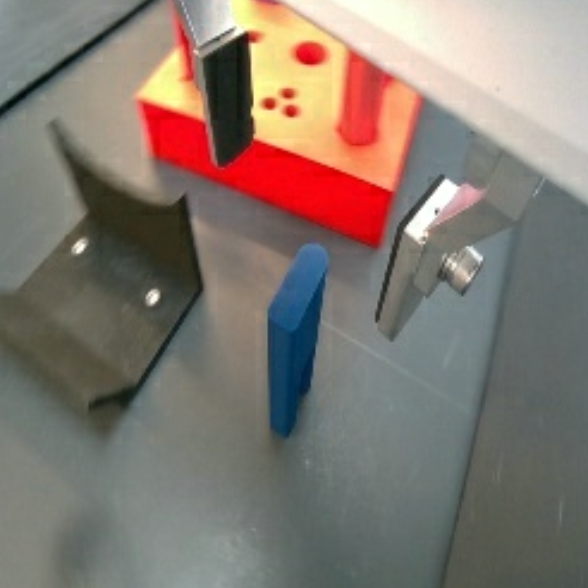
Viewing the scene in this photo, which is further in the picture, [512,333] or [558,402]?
[512,333]

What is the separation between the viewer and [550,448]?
8.00 inches

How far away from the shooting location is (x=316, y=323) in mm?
202

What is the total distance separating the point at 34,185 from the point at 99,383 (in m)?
0.199

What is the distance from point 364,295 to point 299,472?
0.379 ft

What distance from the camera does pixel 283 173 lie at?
0.308m

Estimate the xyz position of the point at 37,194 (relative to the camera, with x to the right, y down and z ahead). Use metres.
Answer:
(-0.234, -0.068, 0.331)

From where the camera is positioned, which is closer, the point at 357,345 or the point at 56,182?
the point at 357,345

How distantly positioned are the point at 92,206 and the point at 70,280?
48mm

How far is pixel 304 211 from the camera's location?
32.4cm

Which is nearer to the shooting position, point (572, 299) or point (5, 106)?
point (572, 299)

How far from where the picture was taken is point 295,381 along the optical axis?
0.655ft

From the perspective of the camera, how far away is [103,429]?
0.786 feet

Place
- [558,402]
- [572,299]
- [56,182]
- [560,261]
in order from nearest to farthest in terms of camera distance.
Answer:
1. [558,402]
2. [572,299]
3. [560,261]
4. [56,182]

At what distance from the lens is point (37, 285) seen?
279 mm

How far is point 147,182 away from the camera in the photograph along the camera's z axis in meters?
0.342

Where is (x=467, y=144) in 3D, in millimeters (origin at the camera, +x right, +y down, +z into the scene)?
(178, -115, 383)

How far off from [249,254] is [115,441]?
143 millimetres

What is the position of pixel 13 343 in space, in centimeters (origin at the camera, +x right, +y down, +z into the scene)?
(-17.3, 2.3, 22.4)

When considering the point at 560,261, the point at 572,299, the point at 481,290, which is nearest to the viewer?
the point at 572,299

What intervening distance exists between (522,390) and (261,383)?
16.7 centimetres

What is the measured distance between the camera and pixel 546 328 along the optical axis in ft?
0.814

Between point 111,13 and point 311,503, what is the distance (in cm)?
49.4
